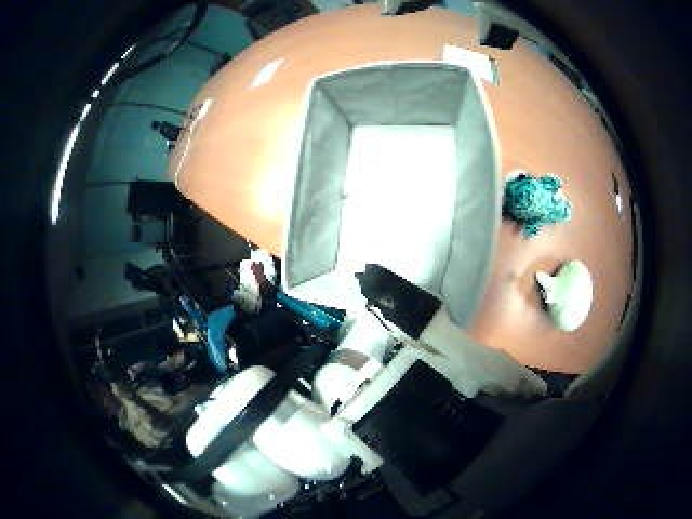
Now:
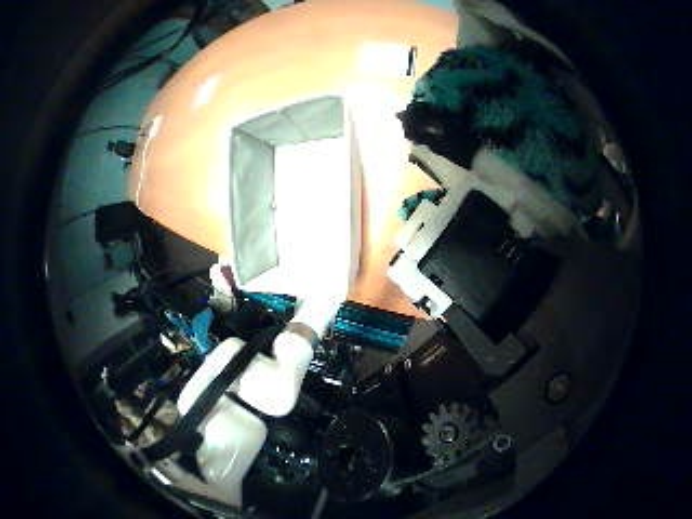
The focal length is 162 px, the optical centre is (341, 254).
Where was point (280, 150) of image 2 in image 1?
[359, 130]
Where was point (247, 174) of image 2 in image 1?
[324, 140]
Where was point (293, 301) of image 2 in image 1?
[339, 318]
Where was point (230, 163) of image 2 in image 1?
[306, 120]
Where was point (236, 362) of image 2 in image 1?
[262, 400]
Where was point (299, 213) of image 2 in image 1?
[377, 207]
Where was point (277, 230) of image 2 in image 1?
[341, 227]
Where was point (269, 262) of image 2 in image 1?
[326, 263]
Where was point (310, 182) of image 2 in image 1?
[397, 171]
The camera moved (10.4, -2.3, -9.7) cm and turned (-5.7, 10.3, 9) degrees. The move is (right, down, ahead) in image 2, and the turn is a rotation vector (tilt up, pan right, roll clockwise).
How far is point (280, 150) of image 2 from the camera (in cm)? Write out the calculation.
Match in image 1: (359, 130)
Lens distortion: too large to triangulate
Depth by eye ≈ 36.5 cm
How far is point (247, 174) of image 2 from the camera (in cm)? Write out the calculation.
Match in image 1: (324, 140)
Lens distortion: too large to triangulate
Depth by eye ≈ 29.4 cm
